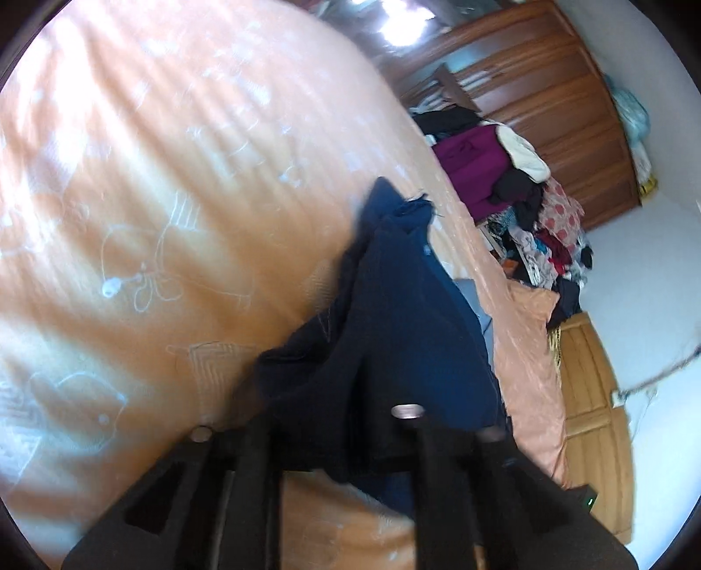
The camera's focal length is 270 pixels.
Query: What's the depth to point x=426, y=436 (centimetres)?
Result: 6.5 centimetres
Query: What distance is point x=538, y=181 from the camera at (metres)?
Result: 1.179 metres
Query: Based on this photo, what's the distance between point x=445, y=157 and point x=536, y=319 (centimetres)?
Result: 100.9 centimetres
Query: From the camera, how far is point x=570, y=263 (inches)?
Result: 56.2 inches
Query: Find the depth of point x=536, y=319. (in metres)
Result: 1.211 metres
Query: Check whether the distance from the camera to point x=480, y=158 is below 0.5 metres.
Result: no
